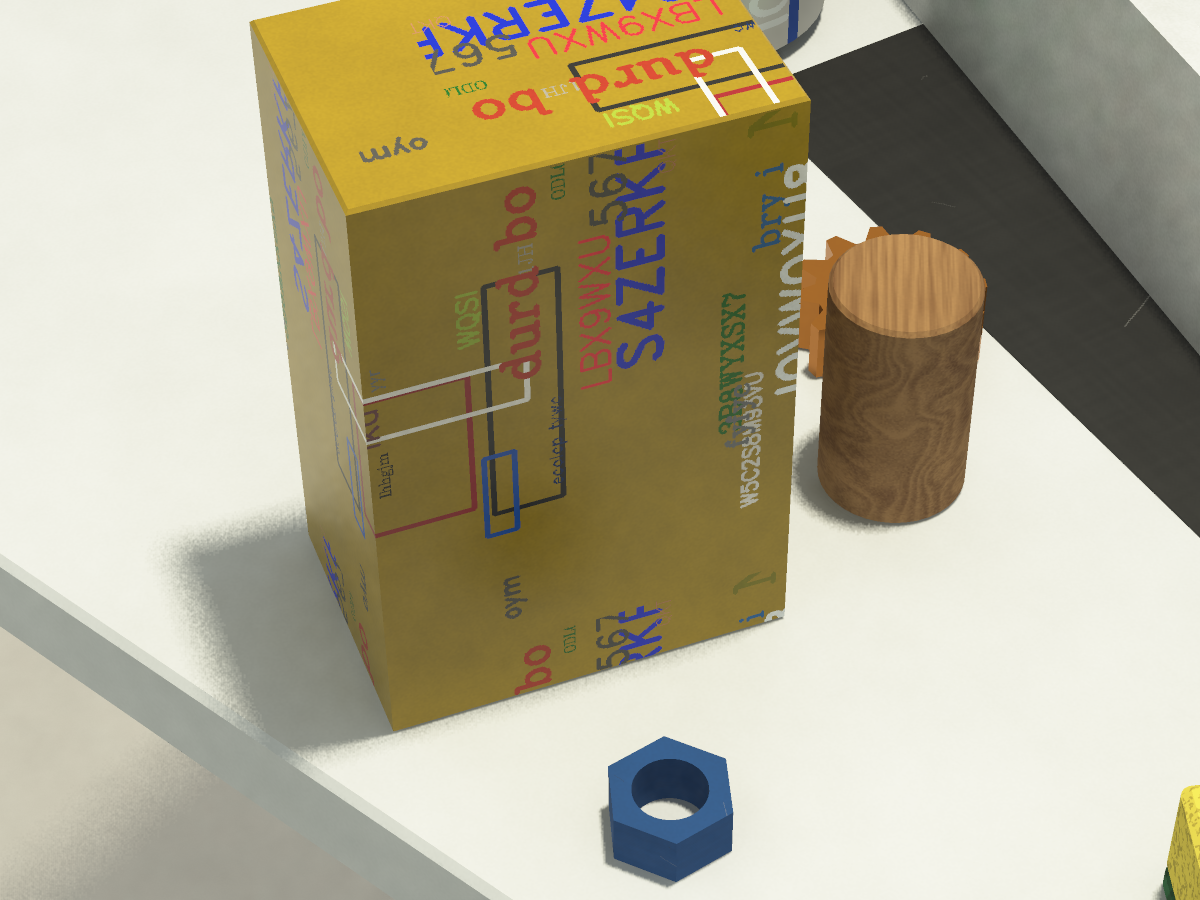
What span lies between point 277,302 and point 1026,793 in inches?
9.52

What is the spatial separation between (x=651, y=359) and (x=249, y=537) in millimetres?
140

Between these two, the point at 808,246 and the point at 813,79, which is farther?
the point at 813,79

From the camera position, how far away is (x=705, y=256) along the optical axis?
0.593 m

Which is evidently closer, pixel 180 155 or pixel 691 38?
pixel 691 38

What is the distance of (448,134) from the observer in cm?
56.7

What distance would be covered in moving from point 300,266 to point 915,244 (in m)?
0.152

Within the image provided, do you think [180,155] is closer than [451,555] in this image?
No

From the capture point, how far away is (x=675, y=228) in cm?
58.4

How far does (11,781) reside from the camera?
1812 mm

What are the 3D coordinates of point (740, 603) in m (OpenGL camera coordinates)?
(0.032, -0.035, -0.672)

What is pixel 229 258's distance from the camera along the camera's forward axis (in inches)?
30.48

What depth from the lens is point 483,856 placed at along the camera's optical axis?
63.3 cm

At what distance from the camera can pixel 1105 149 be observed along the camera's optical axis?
75.9cm

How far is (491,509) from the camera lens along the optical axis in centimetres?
62.0

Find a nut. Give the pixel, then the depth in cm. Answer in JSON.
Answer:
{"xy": [675, 780], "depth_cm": 63.9}

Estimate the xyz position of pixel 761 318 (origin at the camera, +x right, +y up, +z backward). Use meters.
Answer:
(0.034, 0.027, -0.611)

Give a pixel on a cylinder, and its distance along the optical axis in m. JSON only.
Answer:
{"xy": [899, 376], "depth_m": 0.668}
